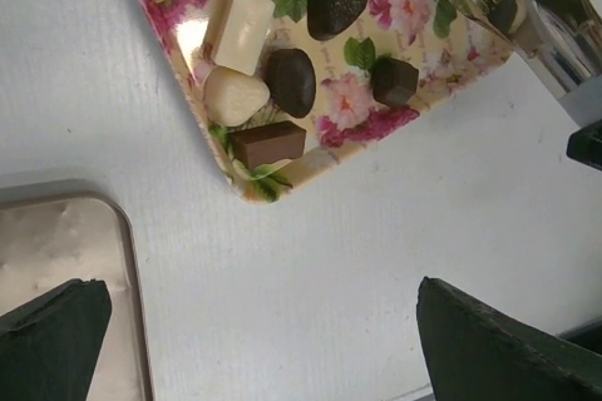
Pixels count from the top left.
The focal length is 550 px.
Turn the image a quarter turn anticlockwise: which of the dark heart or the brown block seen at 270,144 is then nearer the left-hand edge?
The dark heart
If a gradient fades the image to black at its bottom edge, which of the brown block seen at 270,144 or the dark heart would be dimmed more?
The brown block
